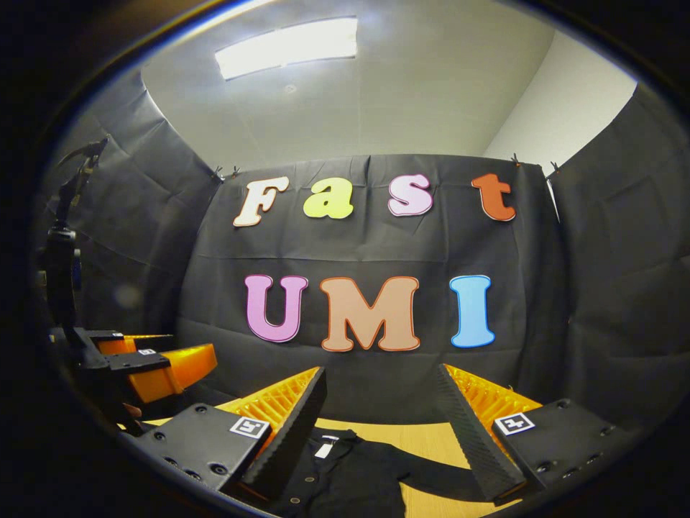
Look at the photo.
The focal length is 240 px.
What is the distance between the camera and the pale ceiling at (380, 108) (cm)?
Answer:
175.3 centimeters
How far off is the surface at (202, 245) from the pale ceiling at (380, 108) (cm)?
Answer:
192.2 centimeters
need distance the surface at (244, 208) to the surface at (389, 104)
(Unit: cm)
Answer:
164.3 centimeters
